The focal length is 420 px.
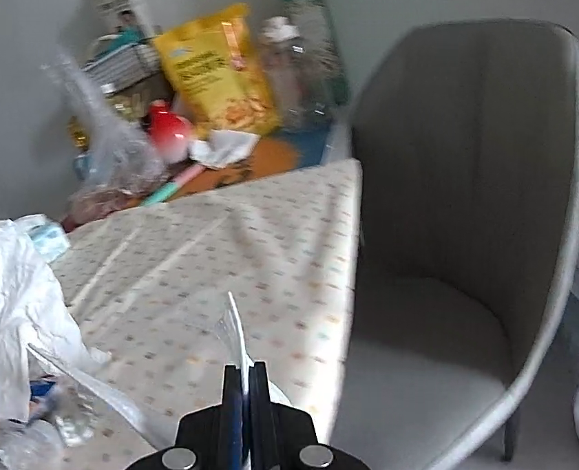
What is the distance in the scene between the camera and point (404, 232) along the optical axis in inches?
31.25

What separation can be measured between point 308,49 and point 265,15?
9.74 inches

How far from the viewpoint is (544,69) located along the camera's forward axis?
1.493ft

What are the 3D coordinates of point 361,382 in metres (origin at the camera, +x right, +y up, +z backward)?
(0.116, -0.226, -0.626)

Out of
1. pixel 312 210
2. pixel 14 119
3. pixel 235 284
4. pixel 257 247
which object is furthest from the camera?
pixel 14 119

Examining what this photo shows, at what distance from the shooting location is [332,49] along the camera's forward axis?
867mm

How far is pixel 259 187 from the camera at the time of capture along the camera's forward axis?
0.612 metres

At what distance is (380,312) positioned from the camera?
2.464 ft

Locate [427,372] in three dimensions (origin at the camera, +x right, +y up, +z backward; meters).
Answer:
(0.216, -0.206, -0.604)

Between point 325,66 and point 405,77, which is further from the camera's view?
point 325,66

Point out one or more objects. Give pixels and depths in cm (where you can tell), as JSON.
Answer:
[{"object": "white tissue", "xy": [5, 304], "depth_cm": 18.4}, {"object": "thin clear film", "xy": [236, 338]}]

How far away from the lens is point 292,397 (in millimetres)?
278

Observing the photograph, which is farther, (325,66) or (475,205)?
(325,66)

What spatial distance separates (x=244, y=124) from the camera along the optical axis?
2.799 ft

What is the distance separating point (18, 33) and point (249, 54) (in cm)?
82.5

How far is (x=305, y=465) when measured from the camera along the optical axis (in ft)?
0.239

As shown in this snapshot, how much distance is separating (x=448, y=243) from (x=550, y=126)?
326 millimetres

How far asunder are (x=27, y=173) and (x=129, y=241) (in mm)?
1005
